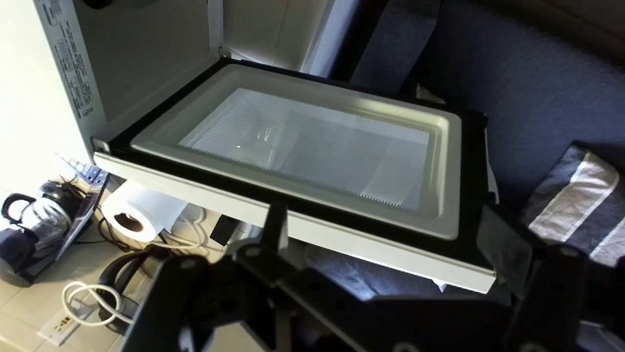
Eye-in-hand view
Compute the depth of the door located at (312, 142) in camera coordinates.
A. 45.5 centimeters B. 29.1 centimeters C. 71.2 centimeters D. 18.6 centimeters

A

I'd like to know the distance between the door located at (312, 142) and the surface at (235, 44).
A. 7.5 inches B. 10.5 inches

B

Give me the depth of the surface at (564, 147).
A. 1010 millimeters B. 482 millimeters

A

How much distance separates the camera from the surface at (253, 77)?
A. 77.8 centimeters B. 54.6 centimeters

B

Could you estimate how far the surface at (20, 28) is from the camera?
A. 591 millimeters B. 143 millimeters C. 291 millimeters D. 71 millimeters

C

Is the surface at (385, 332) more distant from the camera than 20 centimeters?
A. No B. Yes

A

